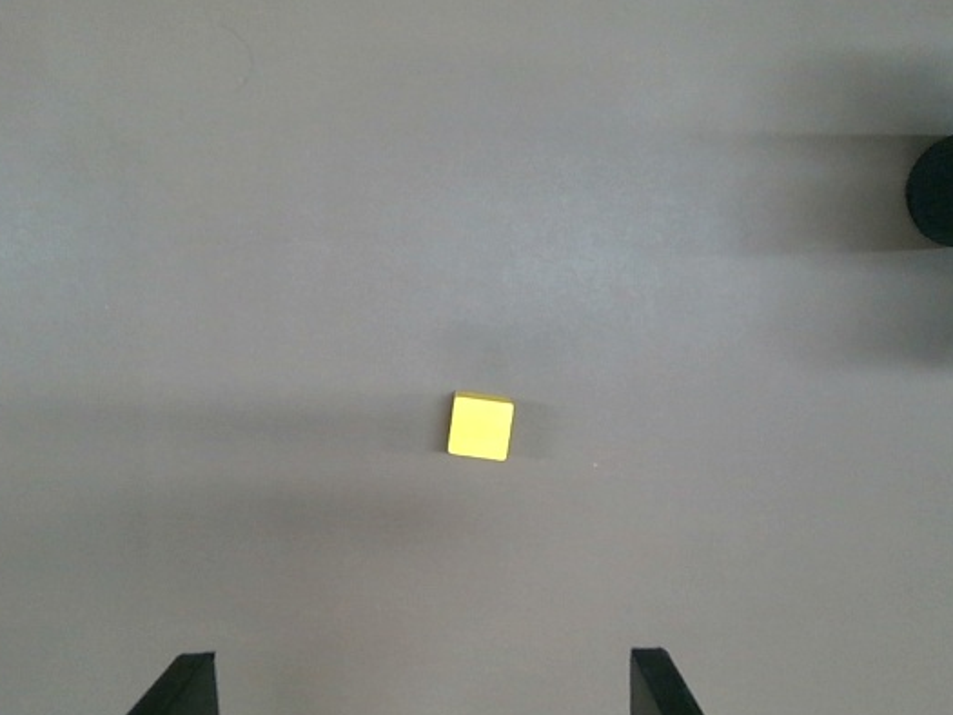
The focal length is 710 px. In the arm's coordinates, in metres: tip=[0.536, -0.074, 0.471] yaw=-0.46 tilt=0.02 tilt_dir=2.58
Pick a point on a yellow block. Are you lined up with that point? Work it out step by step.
Yellow block: at (481, 427)
Going straight down, the gripper lands at: (465, 420)
Offset right in the picture: about 0.014 m
Offset up in the picture: about -0.005 m
Picture right, in the arm's axes = (cos(yaw), sin(yaw)) = (cos(-0.46), sin(-0.46)) = (0.896, -0.444)
Picture up, in the arm's axes = (-sin(yaw), cos(yaw)) = (0.444, 0.896)
Move = offset right * picture right + offset up * picture up = 0.014 * (0.896, -0.444) + (-0.005) * (0.444, 0.896) = (0.010, -0.011) m
Goal = tip + move = (0.536, -0.074) + (0.010, -0.011) = (0.546, -0.085) m
Length of the move = sqrt(0.010^2 + (-0.011)^2) = 0.015 m
Lined up (within 0.02 m)? 0.015 < 0.02, so yes
